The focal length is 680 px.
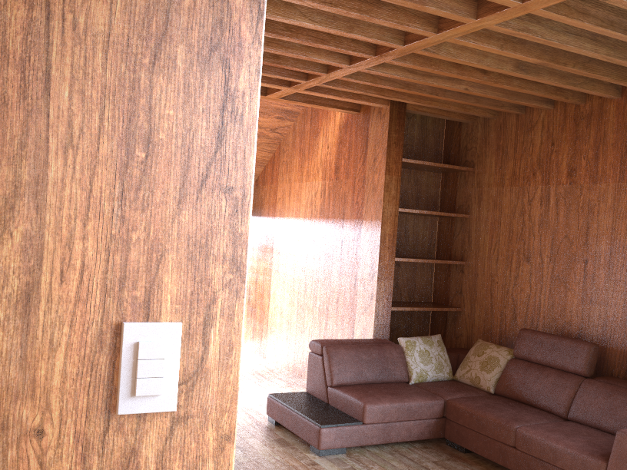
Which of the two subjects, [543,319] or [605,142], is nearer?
[605,142]

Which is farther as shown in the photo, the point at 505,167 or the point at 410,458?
the point at 505,167

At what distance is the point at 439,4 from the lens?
9.53 feet

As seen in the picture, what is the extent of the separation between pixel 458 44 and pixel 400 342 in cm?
227

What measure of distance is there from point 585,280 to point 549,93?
1240 mm

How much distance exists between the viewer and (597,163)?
14.4 feet

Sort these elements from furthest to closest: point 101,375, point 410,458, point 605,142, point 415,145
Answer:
point 415,145 → point 605,142 → point 410,458 → point 101,375

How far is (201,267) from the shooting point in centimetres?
98

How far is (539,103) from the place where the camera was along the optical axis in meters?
4.68

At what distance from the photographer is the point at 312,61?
13.8ft

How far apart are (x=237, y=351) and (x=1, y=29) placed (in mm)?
526

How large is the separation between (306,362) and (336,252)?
109 centimetres

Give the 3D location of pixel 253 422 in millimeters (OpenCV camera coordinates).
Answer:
(-406, 1267, 4584)

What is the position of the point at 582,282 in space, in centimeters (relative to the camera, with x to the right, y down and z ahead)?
(177, 31, 442)

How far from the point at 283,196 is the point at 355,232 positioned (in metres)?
1.46

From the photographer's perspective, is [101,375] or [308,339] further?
[308,339]

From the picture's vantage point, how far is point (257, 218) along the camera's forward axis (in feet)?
23.8

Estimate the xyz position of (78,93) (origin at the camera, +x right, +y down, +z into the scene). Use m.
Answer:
(-0.30, -0.18, 0.90)

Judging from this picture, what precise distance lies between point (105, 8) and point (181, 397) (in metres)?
0.54

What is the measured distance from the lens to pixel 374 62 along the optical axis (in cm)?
386

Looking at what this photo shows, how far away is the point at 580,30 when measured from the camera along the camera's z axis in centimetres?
329

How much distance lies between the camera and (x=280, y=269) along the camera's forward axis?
6663mm

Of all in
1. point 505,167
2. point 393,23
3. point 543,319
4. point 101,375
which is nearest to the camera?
point 101,375
